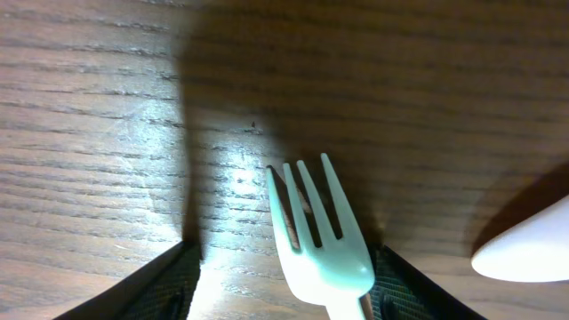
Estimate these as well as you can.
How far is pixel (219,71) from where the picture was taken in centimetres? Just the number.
6.6
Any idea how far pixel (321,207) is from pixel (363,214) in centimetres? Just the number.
1.5
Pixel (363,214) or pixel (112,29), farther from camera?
pixel (363,214)
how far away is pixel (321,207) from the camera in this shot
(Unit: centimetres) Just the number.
8.1
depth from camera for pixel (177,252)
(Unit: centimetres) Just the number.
8.7
